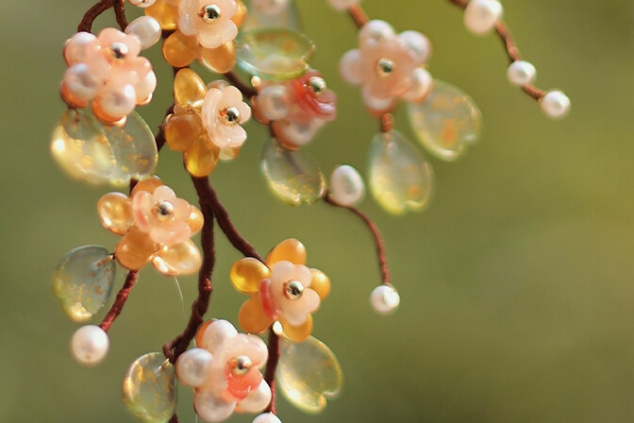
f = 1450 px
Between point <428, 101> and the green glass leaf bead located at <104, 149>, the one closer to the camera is the green glass leaf bead located at <104, 149>.
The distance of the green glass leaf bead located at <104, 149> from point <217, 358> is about 0.036 m.
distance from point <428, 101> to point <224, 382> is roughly 0.069 m
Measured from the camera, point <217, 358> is 0.219 m away.
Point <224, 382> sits 0.218 m from the camera.
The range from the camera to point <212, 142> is 0.223 m.
